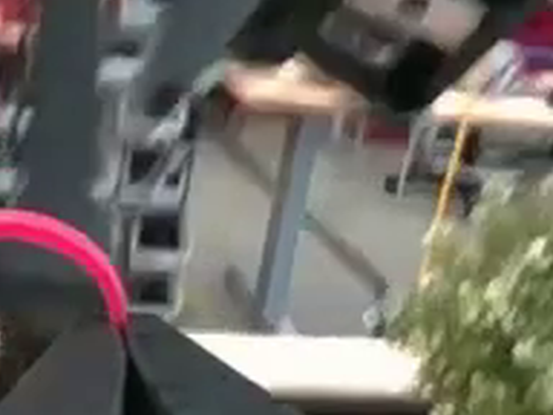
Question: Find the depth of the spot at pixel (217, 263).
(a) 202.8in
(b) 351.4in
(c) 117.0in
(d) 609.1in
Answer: c

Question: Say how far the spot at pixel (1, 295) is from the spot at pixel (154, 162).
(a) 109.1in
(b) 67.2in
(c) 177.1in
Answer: b

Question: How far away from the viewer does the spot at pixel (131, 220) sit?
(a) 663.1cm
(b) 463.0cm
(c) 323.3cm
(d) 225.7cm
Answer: d

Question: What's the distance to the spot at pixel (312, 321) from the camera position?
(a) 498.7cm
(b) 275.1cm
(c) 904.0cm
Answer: b

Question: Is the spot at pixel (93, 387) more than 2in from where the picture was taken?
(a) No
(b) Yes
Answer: b

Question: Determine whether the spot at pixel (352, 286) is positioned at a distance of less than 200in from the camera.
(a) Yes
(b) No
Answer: a

